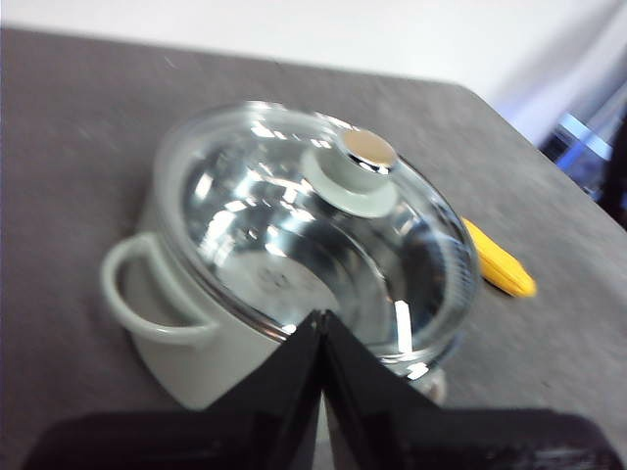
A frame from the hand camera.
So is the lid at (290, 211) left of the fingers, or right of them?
left
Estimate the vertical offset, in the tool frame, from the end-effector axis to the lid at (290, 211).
Down: 50 mm.
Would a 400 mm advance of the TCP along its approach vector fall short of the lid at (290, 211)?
No.
